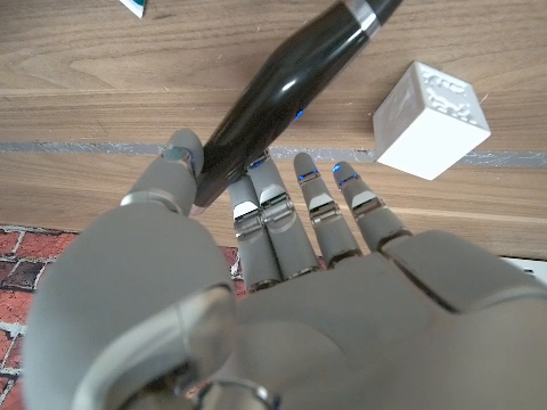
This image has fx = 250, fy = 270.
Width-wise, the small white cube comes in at 7 cm.
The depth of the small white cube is 18 cm.
